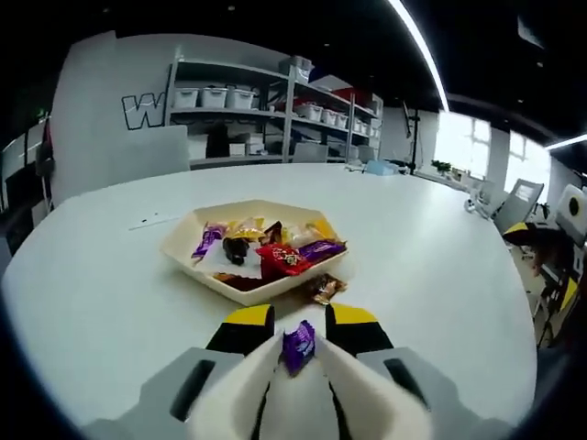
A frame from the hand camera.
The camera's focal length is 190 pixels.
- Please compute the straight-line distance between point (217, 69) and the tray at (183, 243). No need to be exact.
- About 221 centimeters.
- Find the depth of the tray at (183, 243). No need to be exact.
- About 20 centimeters.
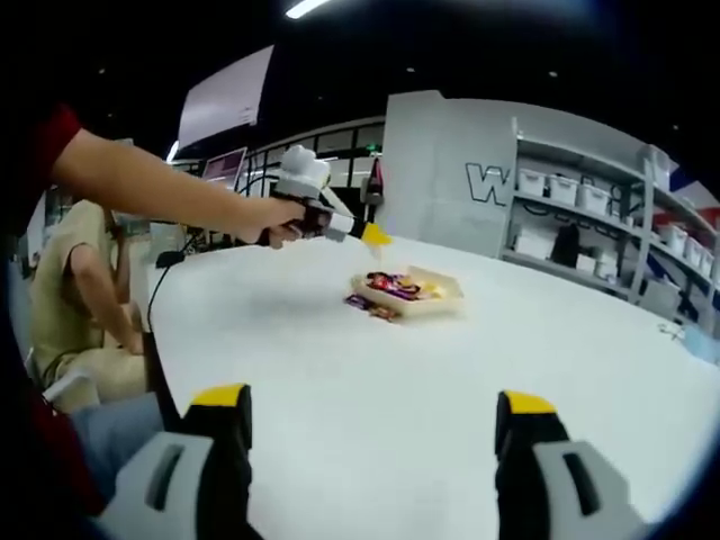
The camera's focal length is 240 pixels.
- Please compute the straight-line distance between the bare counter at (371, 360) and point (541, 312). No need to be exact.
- About 42 centimeters.
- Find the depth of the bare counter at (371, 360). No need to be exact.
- About 25 centimeters.
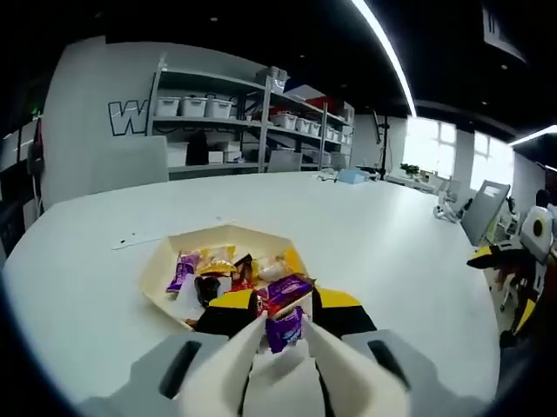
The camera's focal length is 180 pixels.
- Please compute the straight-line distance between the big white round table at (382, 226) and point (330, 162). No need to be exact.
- About 321 centimeters.
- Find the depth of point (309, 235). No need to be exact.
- About 36 centimeters.
